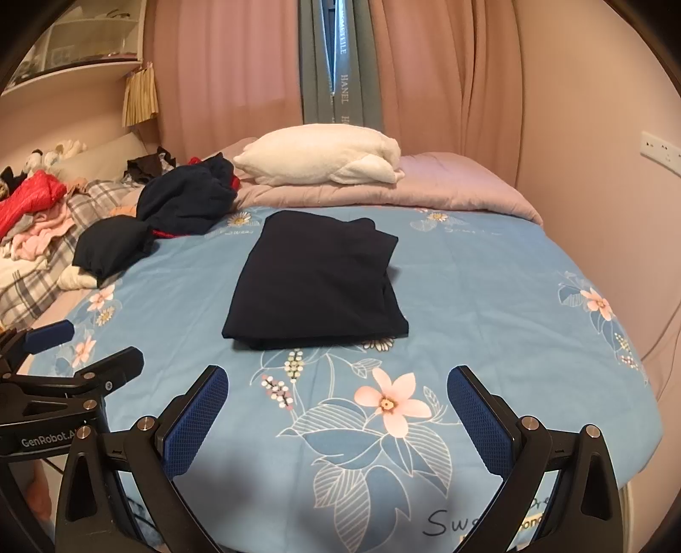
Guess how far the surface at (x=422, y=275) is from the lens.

I'd estimate 0.473 m.

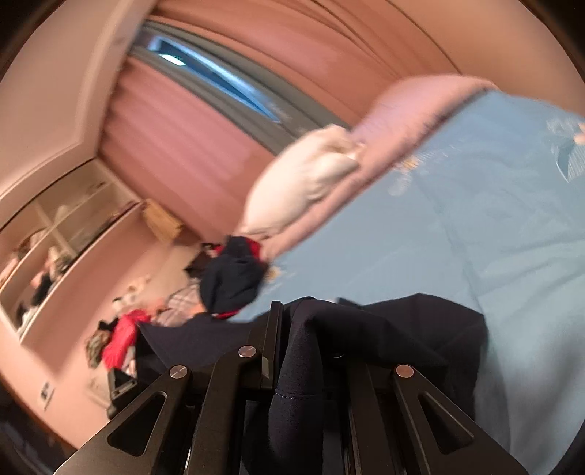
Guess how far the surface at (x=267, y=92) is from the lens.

I'd estimate 1.080 m.

